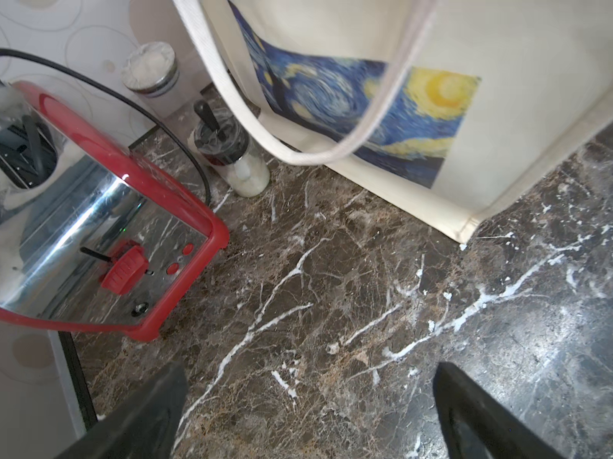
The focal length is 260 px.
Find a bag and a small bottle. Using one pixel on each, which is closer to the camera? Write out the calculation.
Bag: at (526, 74), depth ≈ 15.1 cm
Small bottle: at (225, 144), depth ≈ 30.0 cm
Compare the depths: 15.1 < 30.0
Answer: bag
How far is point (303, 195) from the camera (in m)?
0.385
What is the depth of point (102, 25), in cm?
37.8
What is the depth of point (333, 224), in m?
0.363
